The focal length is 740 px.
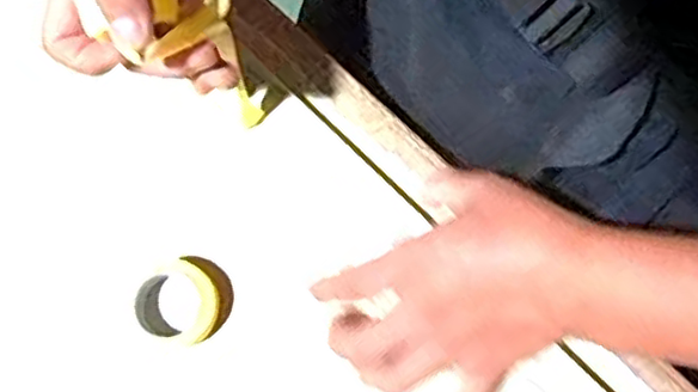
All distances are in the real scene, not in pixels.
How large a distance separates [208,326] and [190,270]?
0.125 ft

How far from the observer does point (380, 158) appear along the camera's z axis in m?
0.486

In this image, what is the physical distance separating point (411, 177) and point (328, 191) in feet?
0.484

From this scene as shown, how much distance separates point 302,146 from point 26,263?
23.3cm

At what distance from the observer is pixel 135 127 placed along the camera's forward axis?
1.999ft

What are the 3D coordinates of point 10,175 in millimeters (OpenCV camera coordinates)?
(-262, -17, 580)

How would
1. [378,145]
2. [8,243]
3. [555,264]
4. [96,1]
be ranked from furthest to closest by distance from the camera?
1. [8,243]
2. [378,145]
3. [555,264]
4. [96,1]

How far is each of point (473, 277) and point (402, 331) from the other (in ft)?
0.162

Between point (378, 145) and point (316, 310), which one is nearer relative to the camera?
point (378, 145)

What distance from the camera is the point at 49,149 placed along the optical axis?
592 mm

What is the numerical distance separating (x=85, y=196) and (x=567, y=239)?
0.393 meters

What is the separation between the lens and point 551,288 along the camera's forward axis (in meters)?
0.369

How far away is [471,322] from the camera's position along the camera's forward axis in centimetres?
38.4

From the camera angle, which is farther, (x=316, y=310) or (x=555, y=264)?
(x=316, y=310)

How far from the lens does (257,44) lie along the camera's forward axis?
493 millimetres

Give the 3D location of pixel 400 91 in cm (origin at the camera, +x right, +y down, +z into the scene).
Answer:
(3.5, -7.0, 49.0)

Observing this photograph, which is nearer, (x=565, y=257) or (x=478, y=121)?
(x=565, y=257)

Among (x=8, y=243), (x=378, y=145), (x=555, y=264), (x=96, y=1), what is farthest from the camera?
(x=8, y=243)

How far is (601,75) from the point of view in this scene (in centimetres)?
32.8

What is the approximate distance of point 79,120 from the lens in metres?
0.598

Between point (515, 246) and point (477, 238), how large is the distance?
0.021 metres

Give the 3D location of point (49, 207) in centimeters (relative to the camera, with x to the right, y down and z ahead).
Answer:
(-23.5, 0.8, 59.1)

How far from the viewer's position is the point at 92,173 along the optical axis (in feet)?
1.972
